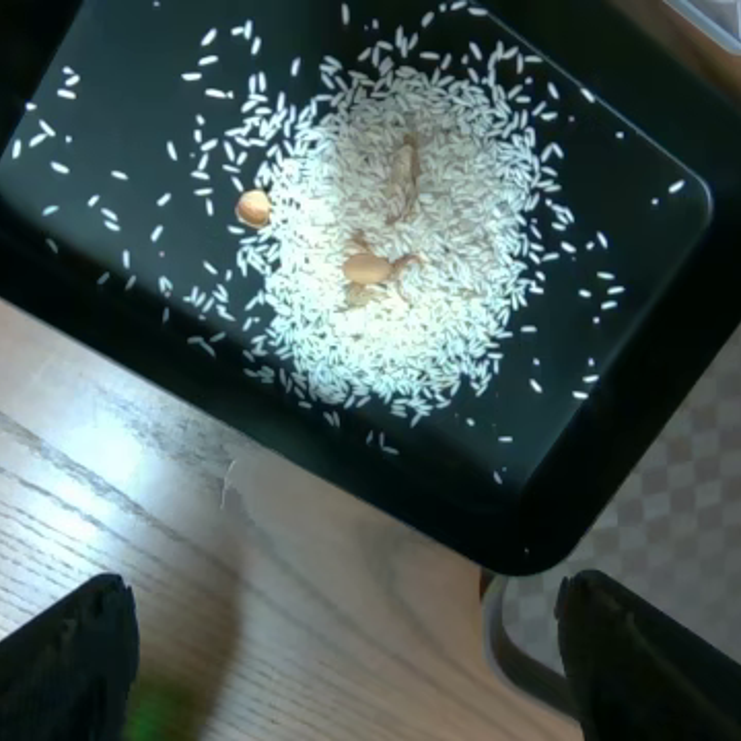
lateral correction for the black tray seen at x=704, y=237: Right.
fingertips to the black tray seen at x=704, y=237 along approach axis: 20.2 cm.
